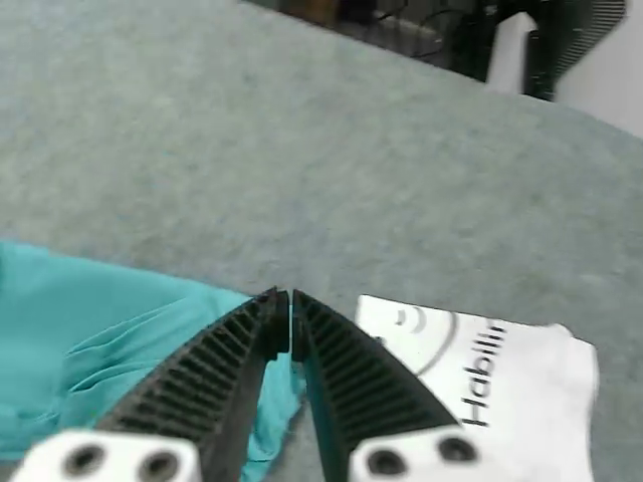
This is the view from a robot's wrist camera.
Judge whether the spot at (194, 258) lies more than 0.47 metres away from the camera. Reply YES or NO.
NO.
